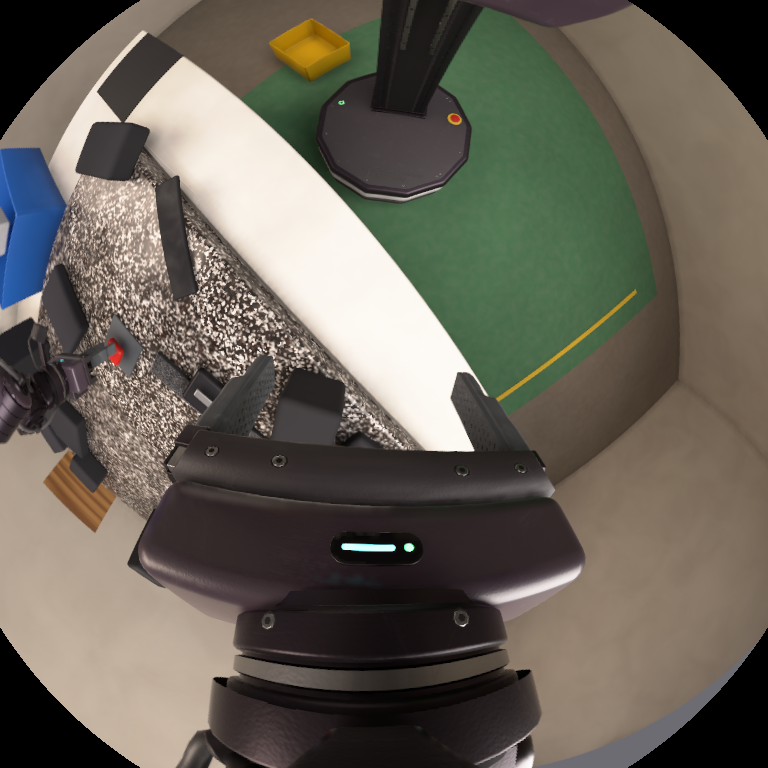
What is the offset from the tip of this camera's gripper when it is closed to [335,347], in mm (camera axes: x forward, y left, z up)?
(295, 71, 58)

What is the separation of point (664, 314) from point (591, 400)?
948mm

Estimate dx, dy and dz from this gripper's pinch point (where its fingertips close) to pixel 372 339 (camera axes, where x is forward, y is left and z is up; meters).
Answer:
(0.293, 0.008, 0.071)

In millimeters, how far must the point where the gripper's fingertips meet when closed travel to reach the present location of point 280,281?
322

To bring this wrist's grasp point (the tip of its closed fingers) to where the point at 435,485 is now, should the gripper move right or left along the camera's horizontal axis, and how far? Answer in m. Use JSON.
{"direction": "right", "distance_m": 0.025}

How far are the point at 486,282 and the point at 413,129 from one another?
2.409 ft

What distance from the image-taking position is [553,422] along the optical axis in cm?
158.9

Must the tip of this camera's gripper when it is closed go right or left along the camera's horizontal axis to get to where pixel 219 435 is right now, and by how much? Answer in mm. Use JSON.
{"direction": "left", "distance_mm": 38}

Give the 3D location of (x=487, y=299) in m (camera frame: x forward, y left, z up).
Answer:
(1.172, -0.481, 0.393)

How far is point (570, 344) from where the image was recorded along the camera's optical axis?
1.302 m

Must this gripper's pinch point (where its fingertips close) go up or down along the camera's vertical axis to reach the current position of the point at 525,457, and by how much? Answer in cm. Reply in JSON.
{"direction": "down", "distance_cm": 2.8}

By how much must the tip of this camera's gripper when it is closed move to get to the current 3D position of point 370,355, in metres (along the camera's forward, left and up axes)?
(0.307, 0.012, 0.045)

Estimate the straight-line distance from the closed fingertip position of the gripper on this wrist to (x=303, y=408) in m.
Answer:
0.204

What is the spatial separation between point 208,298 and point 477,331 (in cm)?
115.8

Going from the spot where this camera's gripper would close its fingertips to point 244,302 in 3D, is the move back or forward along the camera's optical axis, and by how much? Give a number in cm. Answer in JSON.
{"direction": "forward", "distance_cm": 19.8}

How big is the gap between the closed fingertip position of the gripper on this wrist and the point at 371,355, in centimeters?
31.1

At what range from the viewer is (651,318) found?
123.5 cm

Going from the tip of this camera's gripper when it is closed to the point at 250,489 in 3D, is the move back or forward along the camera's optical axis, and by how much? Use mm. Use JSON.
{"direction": "back", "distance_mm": 106}

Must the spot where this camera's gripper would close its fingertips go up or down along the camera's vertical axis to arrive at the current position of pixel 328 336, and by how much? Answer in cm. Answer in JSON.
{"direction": "up", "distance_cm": 7.6}

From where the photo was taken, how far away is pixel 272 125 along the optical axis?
715 mm
